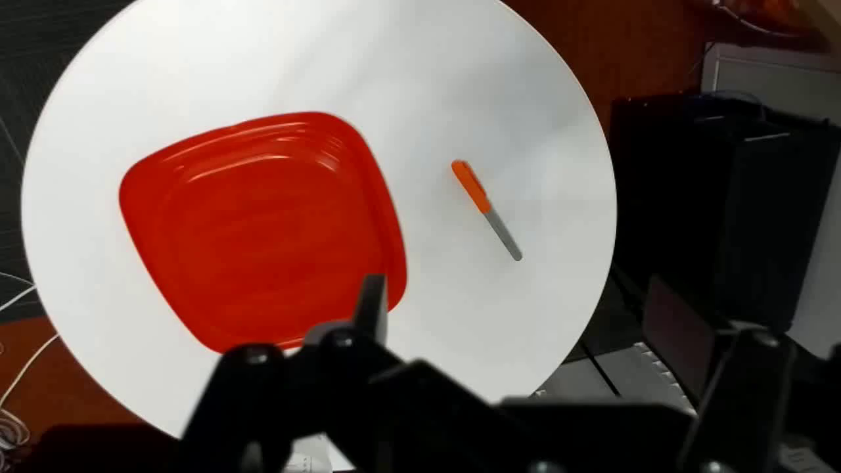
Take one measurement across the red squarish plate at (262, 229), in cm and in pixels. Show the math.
True span: about 25.3 cm
Opposite edges: (152, 277), (386, 185)
Apparent span = sqrt((386 - 152)^2 + (277 - 185)^2) = 251 px
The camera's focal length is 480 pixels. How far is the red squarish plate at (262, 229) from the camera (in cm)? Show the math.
Distance = focal length * true span / apparent span = 480 * 25.3 / 251 = 48.4 cm
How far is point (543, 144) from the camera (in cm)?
49.3
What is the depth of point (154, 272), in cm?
48.3
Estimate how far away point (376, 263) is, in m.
0.51
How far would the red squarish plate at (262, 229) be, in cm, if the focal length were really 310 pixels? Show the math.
Distance = focal length * true span / apparent span = 310 * 25.3 / 251 = 31.2 cm
